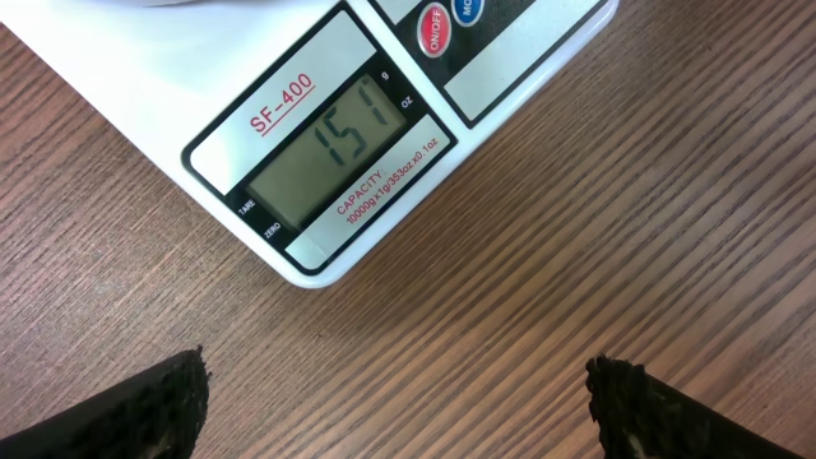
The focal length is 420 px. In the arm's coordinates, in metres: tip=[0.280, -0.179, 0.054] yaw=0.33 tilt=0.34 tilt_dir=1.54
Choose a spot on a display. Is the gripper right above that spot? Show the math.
Display: at (338, 142)
Spot straight below the gripper: (385, 292)
Offset right in the picture ≈ -0.017 m
Offset up in the picture ≈ 0.056 m
Picture right, in the arm's axes = (cos(yaw), sin(yaw)) = (cos(0.33), sin(0.33)) = (0.946, 0.324)
Picture up, in the arm's axes = (-sin(yaw), cos(yaw)) = (-0.324, 0.946)
Move = offset right · picture right + offset up · picture up = -0.017 · (0.946, 0.324) + 0.056 · (-0.324, 0.946) = (-0.034, 0.047) m
Target = tip + move = (0.280, -0.179) + (-0.034, 0.047) = (0.246, -0.132) m
Length of the move = √((-0.034)² + 0.047²) = 0.058 m
Lined up (within 0.02 m)? 0.058 ≥ 0.02, so no
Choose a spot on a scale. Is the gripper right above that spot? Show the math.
Scale: at (307, 106)
Spot straight below the gripper: (385, 292)
Offset right in the picture ≈ -0.026 m
Offset up in the picture ≈ 0.066 m
Picture right, in the arm's axes = (cos(yaw), sin(yaw)) = (cos(0.33), sin(0.33)) = (0.946, 0.324)
Picture up, in the arm's axes = (-sin(yaw), cos(yaw)) = (-0.324, 0.946)
Move = offset right · picture right + offset up · picture up = -0.026 · (0.946, 0.324) + 0.066 · (-0.324, 0.946) = (-0.046, 0.054) m
Target = tip + move = (0.280, -0.179) + (-0.046, 0.054) = (0.234, -0.125) m
Length of the move = √((-0.046)² + 0.054²) = 0.071 m
Lined up (within 0.02 m)? 0.071 ≥ 0.02, so no
